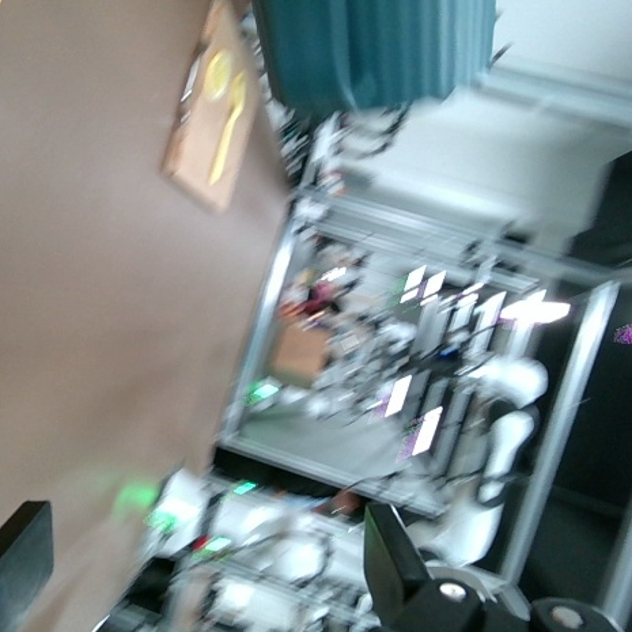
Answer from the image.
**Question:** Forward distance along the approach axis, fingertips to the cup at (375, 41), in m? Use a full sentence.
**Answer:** Only counting the approach direction, the cup at (375, 41) is forward of the fingertip plane by 0.014m.

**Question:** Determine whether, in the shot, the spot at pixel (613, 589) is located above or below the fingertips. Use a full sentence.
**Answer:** The spot at pixel (613, 589) appears below the fingertips in the shot.

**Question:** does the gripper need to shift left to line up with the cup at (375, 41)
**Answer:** No.

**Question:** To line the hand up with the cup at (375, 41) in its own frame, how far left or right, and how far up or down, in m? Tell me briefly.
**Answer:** Move the gripper 0.052m right and 0.147m up.

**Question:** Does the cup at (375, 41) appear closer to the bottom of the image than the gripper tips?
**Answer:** No.

